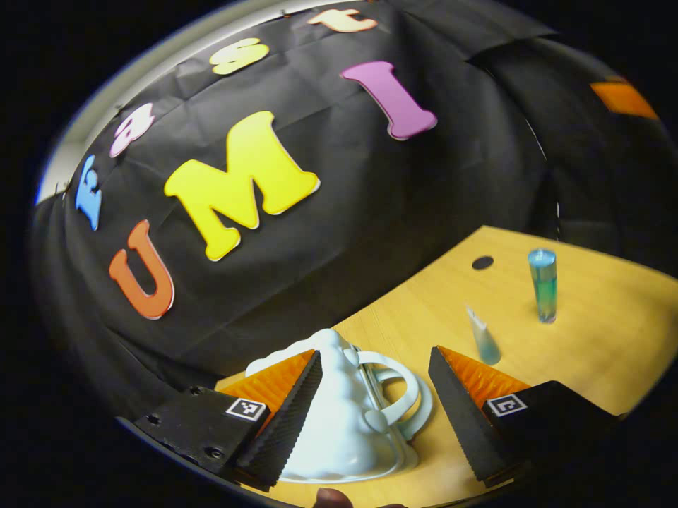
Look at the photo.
Query: From this vantage point, how far off is the spot at (503, 297)? Use centimeters.
Result: Depth: 32.0 cm.
Query: How far back from the lens is the spot at (192, 318)? Use centimeters.
Result: Looks like 52.2 cm.
Query: What is the depth value of the spot at (386, 176)? Use centimeters.
Result: Roughly 46.2 cm.
Query: Which is nearer to the camera, would you say: the spot at (473, 305) or the spot at (195, 236)?
Result: Closer: the spot at (473, 305)
Query: i need the depth for the spot at (266, 109)
Use centimeters.
Result: I'd estimate 40.5 cm.
